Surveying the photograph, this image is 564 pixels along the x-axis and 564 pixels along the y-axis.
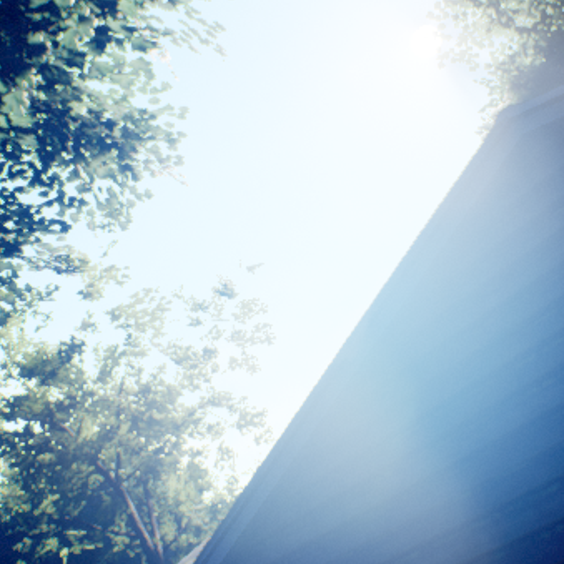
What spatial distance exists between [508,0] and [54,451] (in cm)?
2420

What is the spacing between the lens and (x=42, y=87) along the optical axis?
17.2m

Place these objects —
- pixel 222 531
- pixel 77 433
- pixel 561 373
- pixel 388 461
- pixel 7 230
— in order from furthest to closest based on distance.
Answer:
pixel 77 433 → pixel 7 230 → pixel 222 531 → pixel 388 461 → pixel 561 373

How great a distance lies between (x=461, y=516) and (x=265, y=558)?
7.87 feet

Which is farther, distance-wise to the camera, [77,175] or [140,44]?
[77,175]

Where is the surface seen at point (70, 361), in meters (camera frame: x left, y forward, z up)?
(7.55, 20.72, -2.85)

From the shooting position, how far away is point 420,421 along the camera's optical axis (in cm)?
477

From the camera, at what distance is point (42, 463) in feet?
71.5

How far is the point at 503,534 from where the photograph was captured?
4102 millimetres

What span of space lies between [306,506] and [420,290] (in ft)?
8.54

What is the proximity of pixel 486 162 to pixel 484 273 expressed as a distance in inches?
39.3

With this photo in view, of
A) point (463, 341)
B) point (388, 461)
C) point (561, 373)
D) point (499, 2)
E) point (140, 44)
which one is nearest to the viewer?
point (561, 373)

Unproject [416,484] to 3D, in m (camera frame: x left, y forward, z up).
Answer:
(-1.22, 4.70, -1.79)

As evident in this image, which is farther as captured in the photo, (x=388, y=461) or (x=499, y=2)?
(x=499, y=2)

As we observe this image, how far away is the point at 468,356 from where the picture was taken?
453 centimetres

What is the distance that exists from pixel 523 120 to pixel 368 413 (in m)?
3.02

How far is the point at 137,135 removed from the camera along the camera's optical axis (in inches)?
954

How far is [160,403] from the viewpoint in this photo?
970 inches

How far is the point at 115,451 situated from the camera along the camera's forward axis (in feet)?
80.6

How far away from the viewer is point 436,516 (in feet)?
14.8

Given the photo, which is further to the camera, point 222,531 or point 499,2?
point 499,2

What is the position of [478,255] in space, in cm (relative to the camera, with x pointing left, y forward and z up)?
(-178, 461, 25)

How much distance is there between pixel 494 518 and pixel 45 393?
21225 mm
